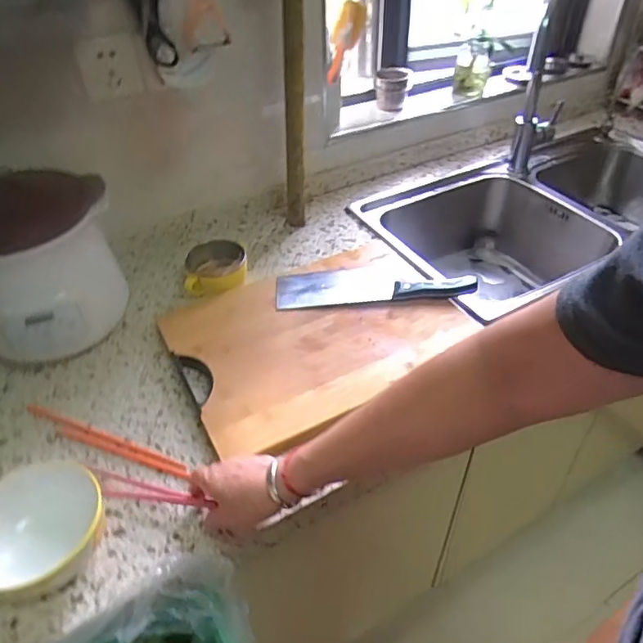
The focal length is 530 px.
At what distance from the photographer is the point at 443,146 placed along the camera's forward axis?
1.175 m

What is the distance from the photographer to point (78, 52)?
2.342 feet

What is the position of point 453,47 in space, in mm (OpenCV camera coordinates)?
(313, -650, 1246)

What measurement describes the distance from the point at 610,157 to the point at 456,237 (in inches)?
16.05

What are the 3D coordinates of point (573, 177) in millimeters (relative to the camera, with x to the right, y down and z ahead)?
(576, -330, 1205)

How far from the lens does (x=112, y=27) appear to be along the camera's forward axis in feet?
2.384

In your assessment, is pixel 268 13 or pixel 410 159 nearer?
pixel 268 13

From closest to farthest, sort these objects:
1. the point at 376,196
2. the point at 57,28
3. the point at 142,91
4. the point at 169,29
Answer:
the point at 57,28 → the point at 169,29 → the point at 142,91 → the point at 376,196

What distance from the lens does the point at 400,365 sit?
0.683 m

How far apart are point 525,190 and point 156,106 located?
739mm

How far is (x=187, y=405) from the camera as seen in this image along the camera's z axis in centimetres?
67.3

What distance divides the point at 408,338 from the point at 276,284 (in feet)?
0.756

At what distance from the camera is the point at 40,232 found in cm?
68.6

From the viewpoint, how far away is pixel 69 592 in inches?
20.08

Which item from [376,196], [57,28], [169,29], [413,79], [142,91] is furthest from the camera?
[413,79]

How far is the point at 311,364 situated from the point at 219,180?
1.446 feet

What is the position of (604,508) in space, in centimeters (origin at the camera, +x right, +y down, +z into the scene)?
(67.5, 44.5, 125.3)

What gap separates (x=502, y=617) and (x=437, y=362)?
41.67 inches

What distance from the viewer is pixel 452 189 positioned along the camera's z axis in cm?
111.1

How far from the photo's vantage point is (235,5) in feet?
2.801

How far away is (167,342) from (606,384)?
0.564 meters

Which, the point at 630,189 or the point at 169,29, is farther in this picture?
the point at 630,189

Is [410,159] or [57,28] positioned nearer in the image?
[57,28]
